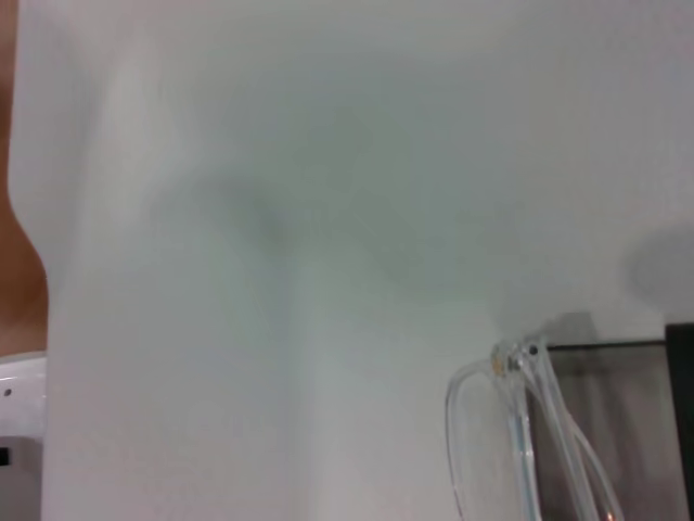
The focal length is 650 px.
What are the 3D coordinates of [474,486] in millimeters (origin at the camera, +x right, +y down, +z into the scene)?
(49, 91, 268)

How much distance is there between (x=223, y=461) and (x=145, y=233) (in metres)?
0.11

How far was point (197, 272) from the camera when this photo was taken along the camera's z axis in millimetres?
301

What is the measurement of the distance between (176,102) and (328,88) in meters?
0.07

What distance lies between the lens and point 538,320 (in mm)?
277

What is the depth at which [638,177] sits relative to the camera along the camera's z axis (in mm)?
284

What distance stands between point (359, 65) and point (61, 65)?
149 mm

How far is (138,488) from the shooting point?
0.936ft

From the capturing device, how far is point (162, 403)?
291 mm

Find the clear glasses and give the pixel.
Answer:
(511, 434)

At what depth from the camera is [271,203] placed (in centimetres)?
30.3

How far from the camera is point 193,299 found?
29.9cm

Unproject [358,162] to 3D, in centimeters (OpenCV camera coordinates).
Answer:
(0.2, -4.6, 30.1)

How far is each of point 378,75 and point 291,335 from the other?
0.13 metres

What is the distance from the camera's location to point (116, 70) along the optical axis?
1.069 ft
